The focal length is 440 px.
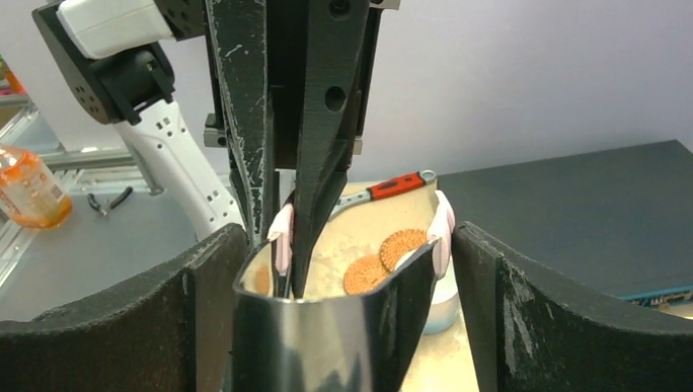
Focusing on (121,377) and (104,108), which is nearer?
(121,377)

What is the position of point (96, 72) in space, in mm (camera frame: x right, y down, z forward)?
(-251, -125, 440)

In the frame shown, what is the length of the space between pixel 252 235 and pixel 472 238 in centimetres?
8.8

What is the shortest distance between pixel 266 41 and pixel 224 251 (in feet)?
0.277

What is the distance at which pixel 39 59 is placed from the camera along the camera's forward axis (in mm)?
908

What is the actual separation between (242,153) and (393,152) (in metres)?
0.692

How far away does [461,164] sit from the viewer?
0.863 m

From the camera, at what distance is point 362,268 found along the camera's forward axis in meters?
0.698

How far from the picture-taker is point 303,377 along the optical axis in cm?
10.7

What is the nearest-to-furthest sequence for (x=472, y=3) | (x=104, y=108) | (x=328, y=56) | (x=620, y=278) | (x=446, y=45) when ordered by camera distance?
(x=328, y=56) → (x=104, y=108) → (x=620, y=278) → (x=472, y=3) → (x=446, y=45)

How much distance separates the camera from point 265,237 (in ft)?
0.540

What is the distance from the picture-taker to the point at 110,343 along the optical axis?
6.7 centimetres

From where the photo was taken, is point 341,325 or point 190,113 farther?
point 190,113

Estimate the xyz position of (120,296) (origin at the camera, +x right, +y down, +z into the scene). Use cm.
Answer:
(-4.4, 1.9, 8.6)

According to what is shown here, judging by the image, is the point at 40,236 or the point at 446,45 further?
the point at 40,236

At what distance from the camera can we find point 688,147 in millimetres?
794

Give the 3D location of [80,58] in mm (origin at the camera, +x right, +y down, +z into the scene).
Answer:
(-261, -135, 428)

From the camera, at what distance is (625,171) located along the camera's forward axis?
2.389 feet

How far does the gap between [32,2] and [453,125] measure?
2.689 feet

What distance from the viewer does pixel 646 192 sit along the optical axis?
2.258 feet

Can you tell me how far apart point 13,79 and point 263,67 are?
64.20 inches

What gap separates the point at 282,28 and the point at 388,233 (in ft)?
2.003

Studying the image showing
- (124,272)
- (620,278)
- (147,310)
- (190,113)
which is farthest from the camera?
(190,113)
